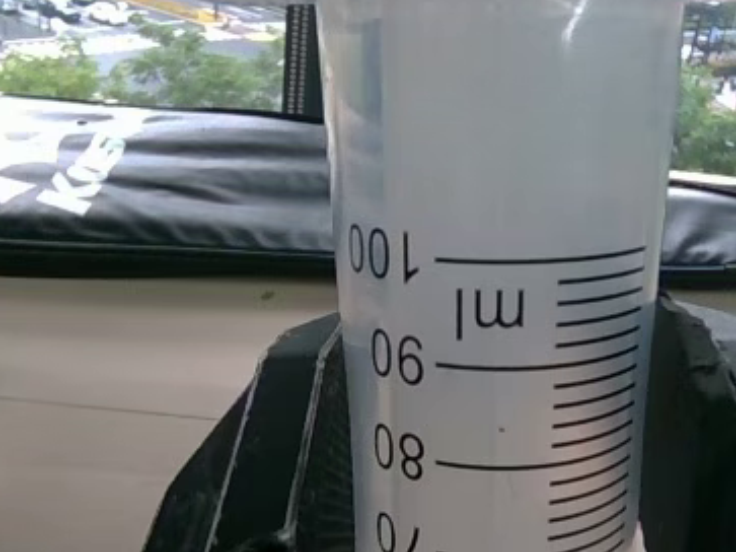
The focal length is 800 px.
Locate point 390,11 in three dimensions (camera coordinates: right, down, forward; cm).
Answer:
(0.2, -2.5, 7.7)

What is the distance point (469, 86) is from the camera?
7.6 centimetres

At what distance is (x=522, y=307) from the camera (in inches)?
3.07

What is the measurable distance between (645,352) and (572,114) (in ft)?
0.088

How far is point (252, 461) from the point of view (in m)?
0.069

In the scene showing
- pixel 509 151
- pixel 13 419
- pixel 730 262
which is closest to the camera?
pixel 509 151

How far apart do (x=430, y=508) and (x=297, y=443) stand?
0.073 ft

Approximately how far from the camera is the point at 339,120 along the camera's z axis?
0.083 metres

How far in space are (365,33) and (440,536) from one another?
0.174ft

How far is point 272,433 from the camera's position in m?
0.072

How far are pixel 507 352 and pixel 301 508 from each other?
0.026 m

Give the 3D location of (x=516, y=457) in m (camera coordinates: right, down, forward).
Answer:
(0.015, 0.019, 0.082)

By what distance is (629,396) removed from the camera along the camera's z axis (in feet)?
0.273

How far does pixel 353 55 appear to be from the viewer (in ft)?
0.264

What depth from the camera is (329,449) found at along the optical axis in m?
0.078

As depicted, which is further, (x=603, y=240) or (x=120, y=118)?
(x=120, y=118)

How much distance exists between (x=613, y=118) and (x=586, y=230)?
0.036 ft

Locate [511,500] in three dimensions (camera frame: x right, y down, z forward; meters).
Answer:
(0.015, 0.024, 0.084)

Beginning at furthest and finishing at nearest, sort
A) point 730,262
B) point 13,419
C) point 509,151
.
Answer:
1. point 730,262
2. point 13,419
3. point 509,151

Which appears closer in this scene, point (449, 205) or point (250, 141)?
point (449, 205)

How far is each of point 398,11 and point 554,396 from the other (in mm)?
41

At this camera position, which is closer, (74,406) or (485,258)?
(485,258)

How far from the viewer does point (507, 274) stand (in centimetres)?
7.7
